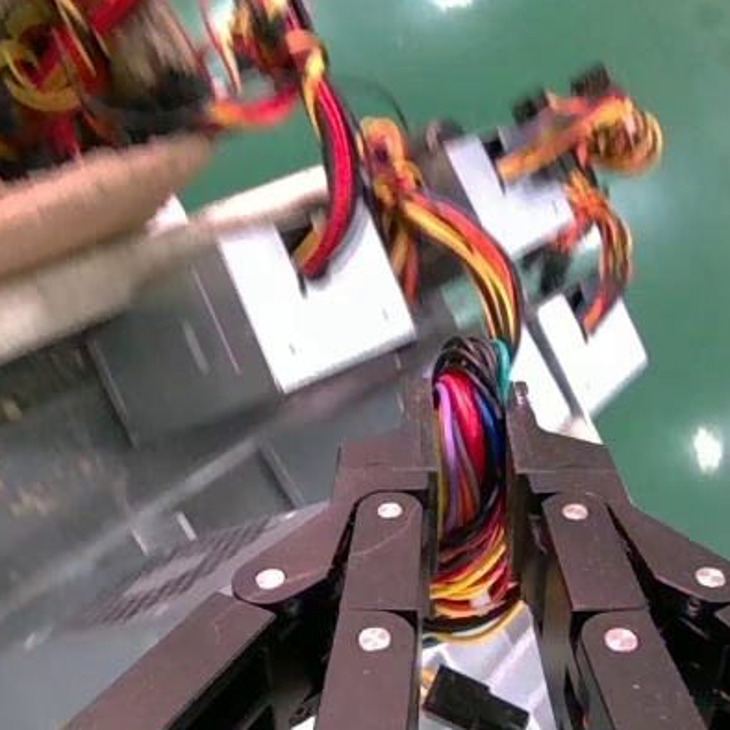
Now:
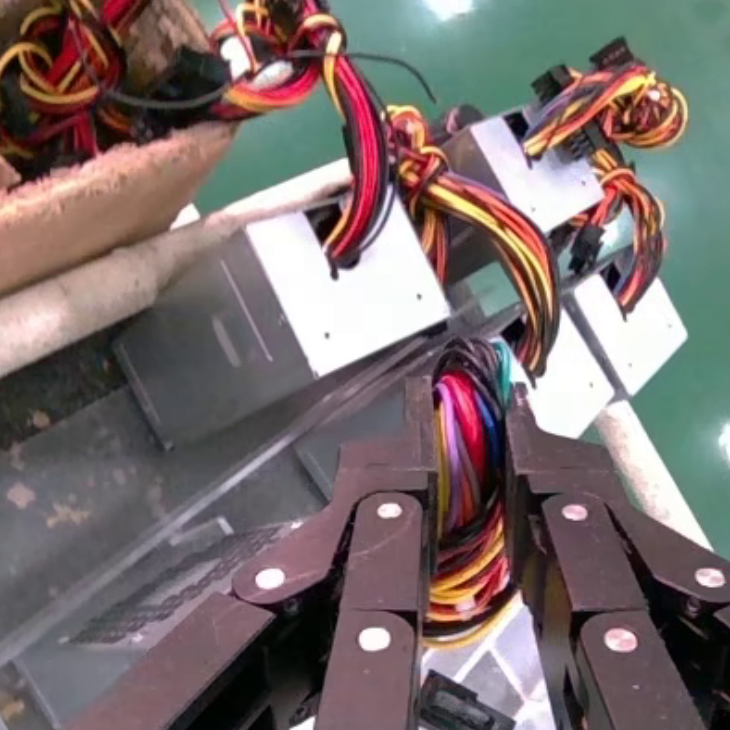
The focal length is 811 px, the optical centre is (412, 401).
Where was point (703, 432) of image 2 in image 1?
[672, 442]
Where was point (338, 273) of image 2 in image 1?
[306, 288]
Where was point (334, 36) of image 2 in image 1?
[315, 57]
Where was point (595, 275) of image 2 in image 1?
[560, 297]
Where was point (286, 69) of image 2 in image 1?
[266, 85]
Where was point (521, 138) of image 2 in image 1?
[496, 162]
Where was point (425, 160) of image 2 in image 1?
[399, 179]
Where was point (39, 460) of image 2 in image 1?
[8, 449]
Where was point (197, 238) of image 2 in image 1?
[173, 243]
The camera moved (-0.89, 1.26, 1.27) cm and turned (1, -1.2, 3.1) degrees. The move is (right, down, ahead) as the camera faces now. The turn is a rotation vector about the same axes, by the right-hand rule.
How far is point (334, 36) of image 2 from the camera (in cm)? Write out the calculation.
In image 1: (315, 57)
Lens distortion: small
Without the rotation = (315, 57) rotated by (-1, 1.2, -3.1) degrees = (315, 80)
Disparity in y = 80 - 36 = 44 px
Pixels from centre = 80 - 401 = -321 px
Depth = (focal length * move down - pixels from centre * move ahead) / disparity = (811 * 1.26 - (-321) * 1.27) / 44 = (1021.86 - (-407.67)) / 44 = 1429.53 / 44 = 32.5 cm
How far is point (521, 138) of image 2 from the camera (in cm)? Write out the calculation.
In image 1: (496, 162)
Lens distortion: small
Without the rotation = (496, 162) rotated by (-1, 1.2, -3.1) degrees = (500, 172)
Disparity in y = 172 - 138 = 34 px
Pixels from centre = 172 - 401 = -229 px
Depth = (focal length * move down - pixels from centre * move ahead) / disparity = (811 * 1.26 - (-229) * 1.27) / 34 = (1021.86 - (-290.83)) / 34 = 1312.69 / 34 = 38.6 cm
